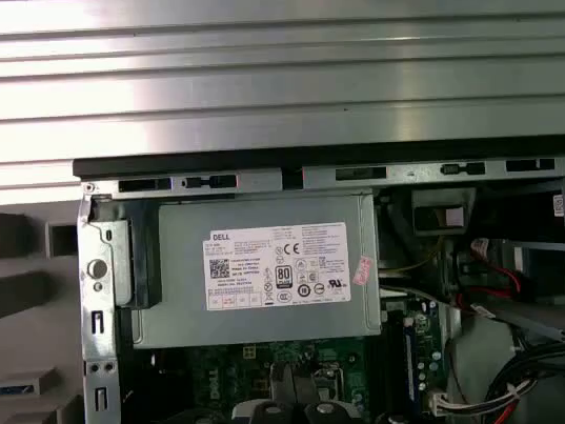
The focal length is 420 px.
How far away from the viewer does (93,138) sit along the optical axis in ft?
1.231

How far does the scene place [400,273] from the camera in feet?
1.247

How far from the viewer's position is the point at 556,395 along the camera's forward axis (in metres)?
0.394

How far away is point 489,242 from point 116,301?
26.3 centimetres

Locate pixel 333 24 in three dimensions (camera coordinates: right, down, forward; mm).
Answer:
(47, -177, 394)

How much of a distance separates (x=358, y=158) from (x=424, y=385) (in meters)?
0.239

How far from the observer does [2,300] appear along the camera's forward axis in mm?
301

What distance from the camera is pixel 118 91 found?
0.379 m

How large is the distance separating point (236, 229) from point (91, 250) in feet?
0.244

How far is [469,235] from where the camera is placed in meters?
0.333

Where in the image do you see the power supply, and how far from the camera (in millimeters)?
(257, 267), 224 millimeters

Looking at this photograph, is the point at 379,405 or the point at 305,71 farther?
the point at 305,71

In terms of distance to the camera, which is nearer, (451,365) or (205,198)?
(205,198)

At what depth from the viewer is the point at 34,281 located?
1.138ft

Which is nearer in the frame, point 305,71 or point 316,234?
point 316,234

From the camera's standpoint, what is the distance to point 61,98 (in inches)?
14.77

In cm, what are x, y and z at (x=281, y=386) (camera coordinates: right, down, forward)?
(0.0, 6.1, 14.4)

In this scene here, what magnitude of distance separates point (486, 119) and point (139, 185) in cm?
33.5
